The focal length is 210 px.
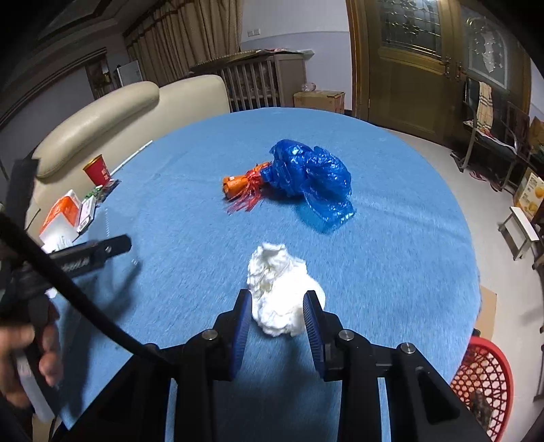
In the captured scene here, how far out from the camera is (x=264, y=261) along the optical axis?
14.3cm

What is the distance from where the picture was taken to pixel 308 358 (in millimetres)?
132

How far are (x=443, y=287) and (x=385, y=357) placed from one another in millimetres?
138

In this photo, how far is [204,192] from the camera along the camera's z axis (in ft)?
0.934

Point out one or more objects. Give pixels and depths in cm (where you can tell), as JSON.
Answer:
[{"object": "orange-red wrapper", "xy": [242, 186], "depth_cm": 25.1}, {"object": "blue plastic bag", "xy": [309, 177], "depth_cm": 20.8}, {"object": "crumpled white tissue wad", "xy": [284, 292], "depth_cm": 12.9}, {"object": "red mesh basket", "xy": [483, 385]}]

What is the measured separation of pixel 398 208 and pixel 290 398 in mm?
226

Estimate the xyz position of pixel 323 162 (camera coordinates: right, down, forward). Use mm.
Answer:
(50, -80, 201)

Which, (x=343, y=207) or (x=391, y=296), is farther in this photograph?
(x=343, y=207)

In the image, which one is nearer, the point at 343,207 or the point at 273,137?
the point at 343,207

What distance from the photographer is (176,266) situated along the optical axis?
202mm

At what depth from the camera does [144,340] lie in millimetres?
149

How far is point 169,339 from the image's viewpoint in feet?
0.491

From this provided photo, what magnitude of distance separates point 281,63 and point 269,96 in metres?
0.363

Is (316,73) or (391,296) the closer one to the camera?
(391,296)

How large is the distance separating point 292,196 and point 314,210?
5.9cm

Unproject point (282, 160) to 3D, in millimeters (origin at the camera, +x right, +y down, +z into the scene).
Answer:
(8, -84, 212)

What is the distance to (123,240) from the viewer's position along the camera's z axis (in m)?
0.160

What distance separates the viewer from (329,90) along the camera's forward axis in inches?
72.15
